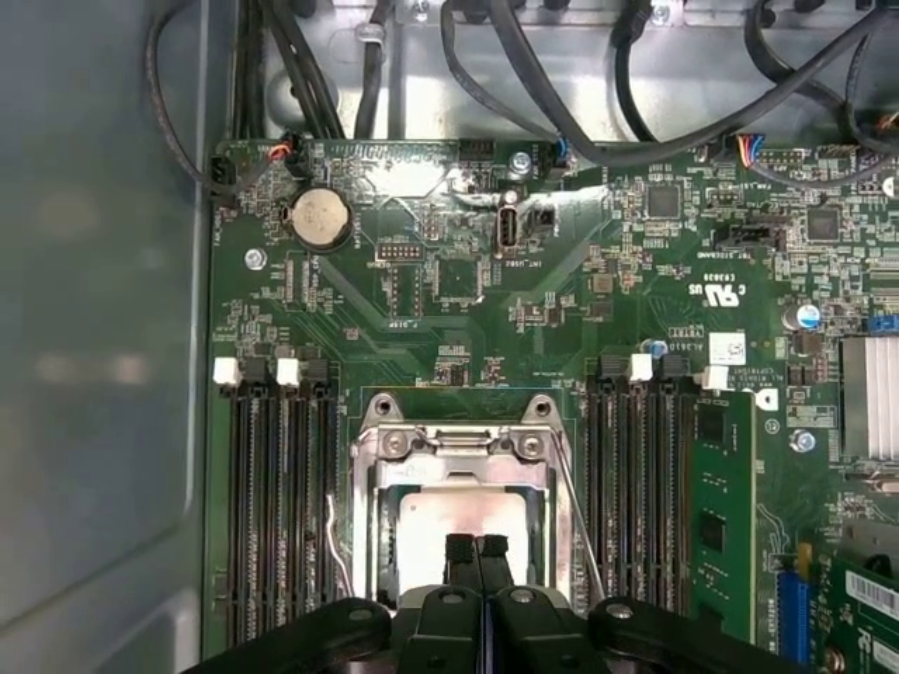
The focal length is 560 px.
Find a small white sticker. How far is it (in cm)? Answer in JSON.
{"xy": [725, 344], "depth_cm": 19.8}
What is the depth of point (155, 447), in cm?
16.7
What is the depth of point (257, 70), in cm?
21.7
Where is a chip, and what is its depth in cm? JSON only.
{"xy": [663, 197], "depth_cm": 20.0}
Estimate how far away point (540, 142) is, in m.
0.20
